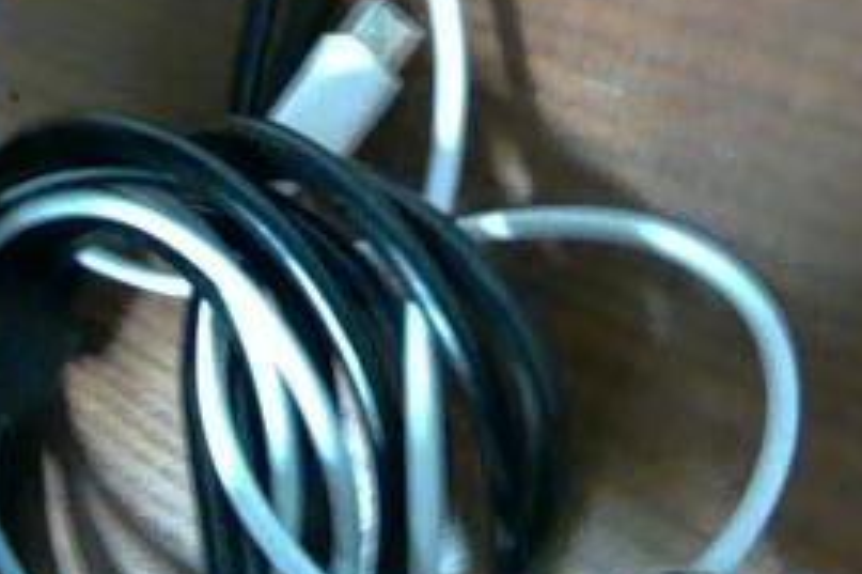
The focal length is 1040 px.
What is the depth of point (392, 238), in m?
0.109
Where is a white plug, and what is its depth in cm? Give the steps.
Position in the image: (338, 97)
Endpoints: (312, 48), (392, 101)
Size in pixels = sqrt((392 - 312)**2 + (101 - 48)**2) = 96 px
Actual size ~ 1.2 cm
Depth = focal length * actual size / size in pixels = 1040 * 1.2 / 96 = 13.0 cm
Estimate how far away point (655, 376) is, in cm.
11.6
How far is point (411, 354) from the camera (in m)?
0.110
